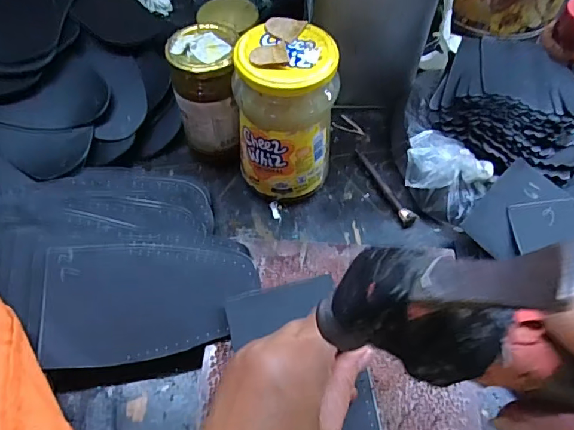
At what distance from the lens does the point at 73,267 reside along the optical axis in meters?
0.338

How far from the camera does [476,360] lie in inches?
6.54

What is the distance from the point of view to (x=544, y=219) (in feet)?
1.219

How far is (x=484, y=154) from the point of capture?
0.389m

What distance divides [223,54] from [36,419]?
0.274 meters

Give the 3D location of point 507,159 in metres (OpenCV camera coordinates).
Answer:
(0.182, -0.046, 0.390)

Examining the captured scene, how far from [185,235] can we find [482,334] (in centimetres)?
24.9

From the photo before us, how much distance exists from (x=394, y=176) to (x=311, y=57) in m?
0.154

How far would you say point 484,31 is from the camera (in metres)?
0.542

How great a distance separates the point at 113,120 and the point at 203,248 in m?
0.175

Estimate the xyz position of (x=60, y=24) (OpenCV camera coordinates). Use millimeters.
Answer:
(-224, -189, 467)

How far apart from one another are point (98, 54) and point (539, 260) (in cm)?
45.1

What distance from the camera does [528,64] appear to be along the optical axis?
412mm

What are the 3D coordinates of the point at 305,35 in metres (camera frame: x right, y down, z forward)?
(0.014, -0.130, 0.341)

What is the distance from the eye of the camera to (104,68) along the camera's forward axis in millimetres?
457

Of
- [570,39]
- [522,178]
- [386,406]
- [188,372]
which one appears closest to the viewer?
[386,406]

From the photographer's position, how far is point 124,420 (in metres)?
0.319

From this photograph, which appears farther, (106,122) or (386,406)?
(106,122)

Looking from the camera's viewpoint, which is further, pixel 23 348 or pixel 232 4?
pixel 232 4

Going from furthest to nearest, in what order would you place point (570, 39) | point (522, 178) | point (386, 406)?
point (570, 39), point (522, 178), point (386, 406)

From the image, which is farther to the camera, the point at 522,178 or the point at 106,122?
the point at 106,122

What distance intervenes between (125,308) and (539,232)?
0.316m

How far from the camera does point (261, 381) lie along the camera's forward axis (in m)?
0.240
